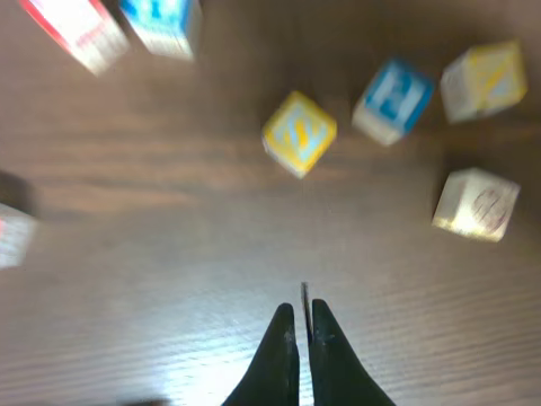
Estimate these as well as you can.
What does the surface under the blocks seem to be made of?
Dark brown wood

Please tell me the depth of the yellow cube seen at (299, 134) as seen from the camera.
19cm from the camera.

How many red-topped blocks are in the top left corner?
There is one red-topped block in the top left corner.

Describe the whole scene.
Several small toy-like blocks with coloured faces are scattered across a brown surface, mostly toward the top of the view. The dark tips of a gripper reach in from the bottom, and light reflects off the surface near them. The picture is somewhat blurry.

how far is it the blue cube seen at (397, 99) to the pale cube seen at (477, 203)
My estimate is 7cm.

